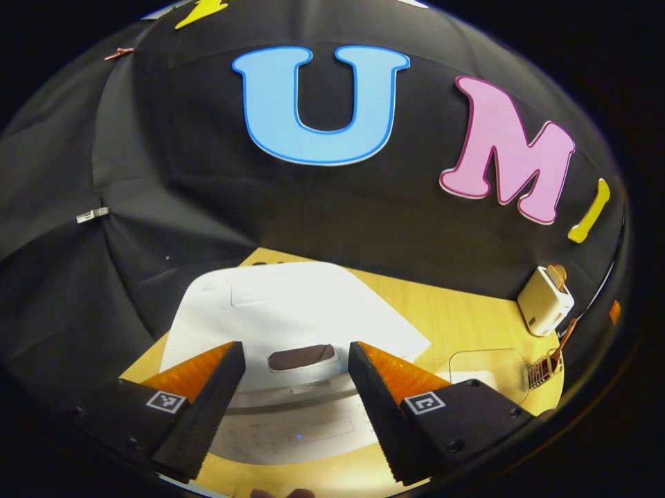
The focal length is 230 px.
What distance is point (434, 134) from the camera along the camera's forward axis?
1.061ft

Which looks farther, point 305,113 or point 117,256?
point 117,256

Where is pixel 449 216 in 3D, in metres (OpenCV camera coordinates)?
(0.259, -0.079, 0.433)

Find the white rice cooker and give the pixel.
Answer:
[285, 325]

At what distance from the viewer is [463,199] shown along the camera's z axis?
0.395m

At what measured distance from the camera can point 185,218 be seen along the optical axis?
559 millimetres

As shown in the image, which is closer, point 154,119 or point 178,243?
point 154,119

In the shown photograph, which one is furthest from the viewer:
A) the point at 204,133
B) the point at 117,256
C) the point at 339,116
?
the point at 117,256

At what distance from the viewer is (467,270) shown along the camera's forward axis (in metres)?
0.531

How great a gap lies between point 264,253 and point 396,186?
45.0 centimetres

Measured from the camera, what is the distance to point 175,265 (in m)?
0.601

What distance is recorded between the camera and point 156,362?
276mm

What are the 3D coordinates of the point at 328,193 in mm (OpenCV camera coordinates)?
(-6, -133, 454)

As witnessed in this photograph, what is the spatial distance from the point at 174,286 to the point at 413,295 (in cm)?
77.0

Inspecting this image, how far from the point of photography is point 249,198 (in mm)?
504

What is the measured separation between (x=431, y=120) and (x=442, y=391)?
42.7cm

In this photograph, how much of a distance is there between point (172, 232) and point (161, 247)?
0.073 m

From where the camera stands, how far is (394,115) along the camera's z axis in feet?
1.029
